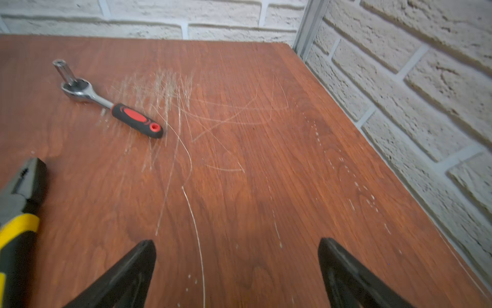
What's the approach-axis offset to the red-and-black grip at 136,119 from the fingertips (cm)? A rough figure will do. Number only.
12

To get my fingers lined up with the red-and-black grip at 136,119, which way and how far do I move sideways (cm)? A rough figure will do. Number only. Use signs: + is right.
-11

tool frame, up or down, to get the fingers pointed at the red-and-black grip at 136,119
up

